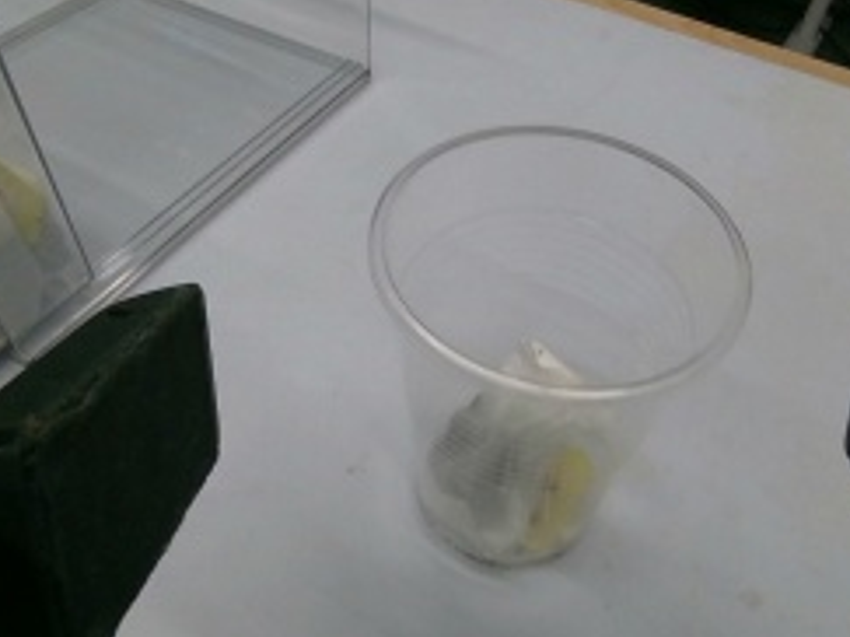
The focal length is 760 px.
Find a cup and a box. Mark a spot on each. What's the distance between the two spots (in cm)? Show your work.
Cup: at (564, 271), depth ≈ 18.2 cm
Box: at (40, 57), depth ≈ 18.7 cm
Difference across the image ≈ 13.9 cm
Depth difference = 18.7 - 18.2 = 0.5 cm
Distance = √(difference across the image² + depth difference²) = √(13.9² + 0.5²) = 13.9 cm
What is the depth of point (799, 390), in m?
0.24
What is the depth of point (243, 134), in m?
0.28
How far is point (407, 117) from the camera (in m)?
0.32
